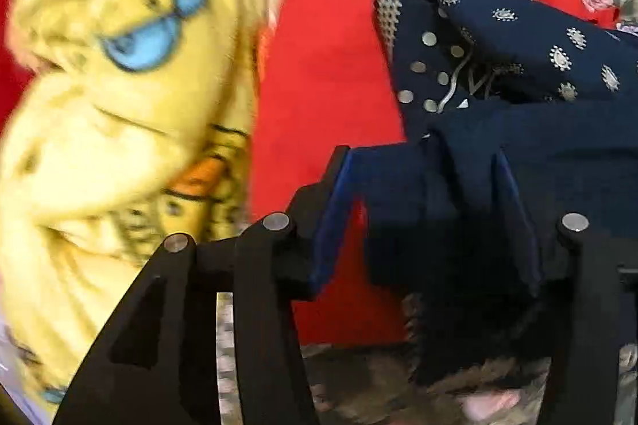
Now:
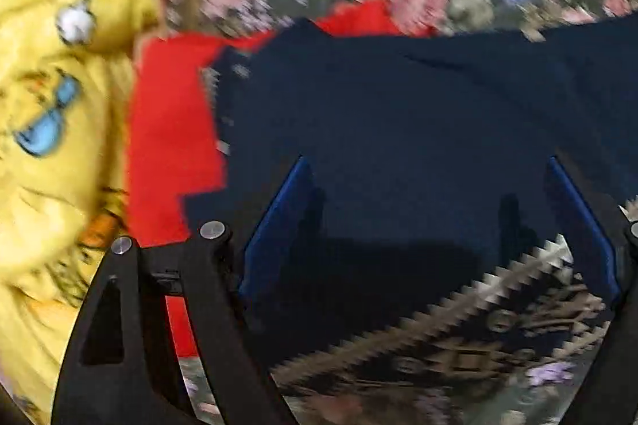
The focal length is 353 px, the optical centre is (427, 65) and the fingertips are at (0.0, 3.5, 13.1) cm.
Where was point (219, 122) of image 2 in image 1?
[398, 64]
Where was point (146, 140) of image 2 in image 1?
[294, 72]
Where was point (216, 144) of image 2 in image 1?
[393, 90]
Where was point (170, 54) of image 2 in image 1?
out of view
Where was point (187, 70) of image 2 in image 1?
[359, 1]
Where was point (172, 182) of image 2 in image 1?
[326, 127]
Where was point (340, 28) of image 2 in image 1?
out of view
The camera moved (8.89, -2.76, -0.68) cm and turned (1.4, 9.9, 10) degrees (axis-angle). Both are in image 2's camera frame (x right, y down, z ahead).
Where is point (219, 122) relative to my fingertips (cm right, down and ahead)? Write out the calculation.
Same point in image 1: (398, 64)
Lens distortion: too large to triangulate
Depth ~ 20.2 cm
Right of the camera ~ -13.8 cm
Down from the camera ~ 3.8 cm
From the fingertips = (right, down, depth) - fingertips = (-13.8, 3.8, 20.2) - (0.0, 3.5, 13.1) = (-13.8, 0.3, 7.1) cm
Between the fingers? no
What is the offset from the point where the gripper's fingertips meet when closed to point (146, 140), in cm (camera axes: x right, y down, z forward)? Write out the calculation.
Same point in image 1: (294, 72)
Lens distortion: too large to triangulate
Depth ~ 17.9 cm
Right of the camera ~ -19.2 cm
Down from the camera ~ 5.1 cm
From the fingertips = (right, down, depth) - fingertips = (-19.2, 5.1, 17.9) - (0.0, 3.5, 13.1) = (-19.2, 1.6, 4.8) cm
Between the fingers? no
